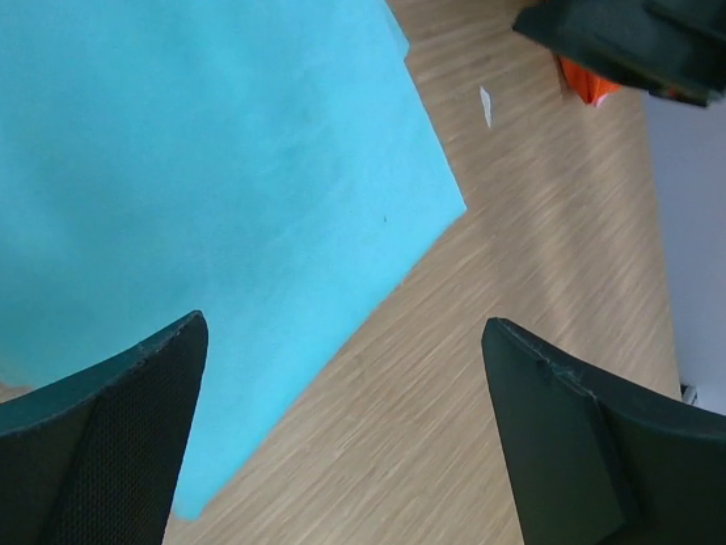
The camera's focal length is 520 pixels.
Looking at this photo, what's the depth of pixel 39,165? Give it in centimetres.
approximately 16.5 centimetres
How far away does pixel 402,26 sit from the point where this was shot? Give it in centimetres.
approximately 30.8 centimetres
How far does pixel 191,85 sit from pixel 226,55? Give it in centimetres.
approximately 1.9 centimetres
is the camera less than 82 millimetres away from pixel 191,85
no
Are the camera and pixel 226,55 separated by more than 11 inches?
no
